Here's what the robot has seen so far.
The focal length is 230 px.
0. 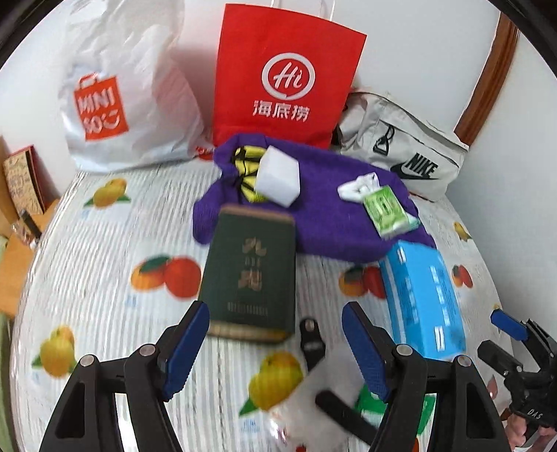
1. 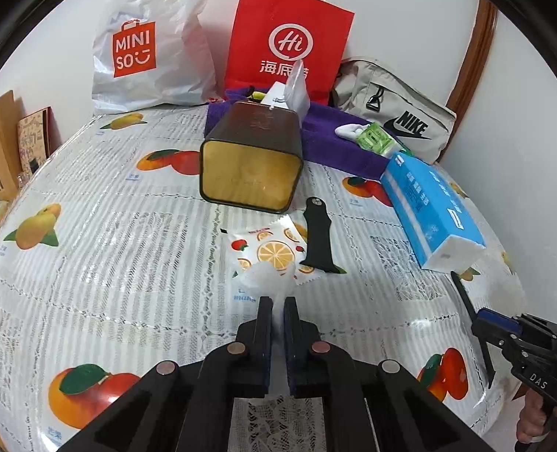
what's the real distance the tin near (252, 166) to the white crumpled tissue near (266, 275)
~8.4 cm

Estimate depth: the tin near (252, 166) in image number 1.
~17.1 cm

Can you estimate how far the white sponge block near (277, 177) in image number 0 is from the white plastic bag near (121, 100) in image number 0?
~23.3 cm

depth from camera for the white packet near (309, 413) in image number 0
~15.7 cm

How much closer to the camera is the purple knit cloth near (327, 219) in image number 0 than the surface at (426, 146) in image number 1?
13.9 cm

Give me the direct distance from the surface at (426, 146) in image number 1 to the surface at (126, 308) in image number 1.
~63.8 cm

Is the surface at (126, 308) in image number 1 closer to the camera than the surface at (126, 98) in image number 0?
Yes

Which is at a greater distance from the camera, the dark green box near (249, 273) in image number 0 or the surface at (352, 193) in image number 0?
The surface at (352, 193) in image number 0

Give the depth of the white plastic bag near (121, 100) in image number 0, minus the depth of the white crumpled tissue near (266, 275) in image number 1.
6.3 cm

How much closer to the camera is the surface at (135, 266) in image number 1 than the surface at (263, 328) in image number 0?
2.1 cm

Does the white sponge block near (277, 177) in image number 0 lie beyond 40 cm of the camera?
No

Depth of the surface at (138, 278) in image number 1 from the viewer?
~12.8 cm

